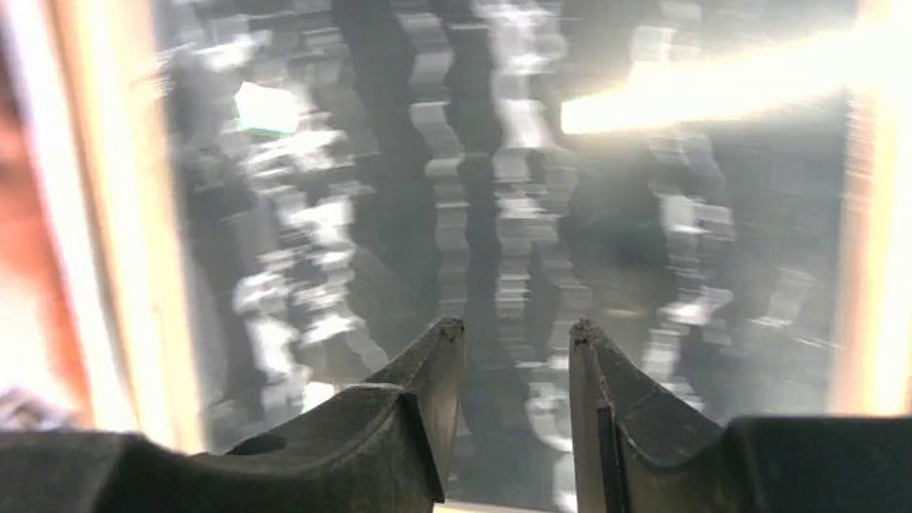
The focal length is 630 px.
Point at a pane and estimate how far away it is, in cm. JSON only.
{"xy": [427, 179], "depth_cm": 26.3}
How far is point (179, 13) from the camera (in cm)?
27.0
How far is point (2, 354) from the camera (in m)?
0.328
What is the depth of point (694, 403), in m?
0.260
